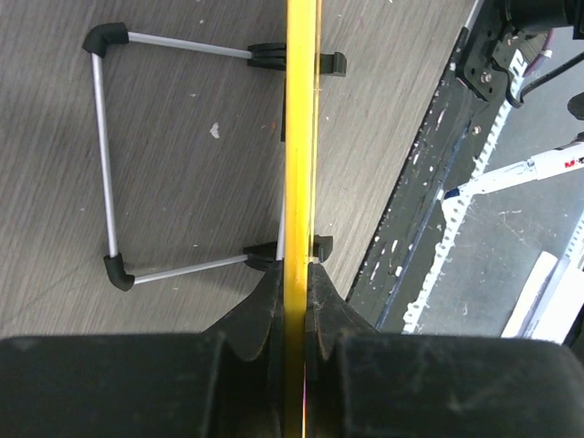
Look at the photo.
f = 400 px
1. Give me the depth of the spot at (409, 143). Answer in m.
around 0.381 meters
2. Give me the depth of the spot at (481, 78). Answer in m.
around 0.401 meters
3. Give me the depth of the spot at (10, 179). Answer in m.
around 0.215 meters
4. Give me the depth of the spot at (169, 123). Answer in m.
around 0.253 meters
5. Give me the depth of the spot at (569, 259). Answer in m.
around 0.629 meters
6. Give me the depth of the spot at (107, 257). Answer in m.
around 0.252 meters
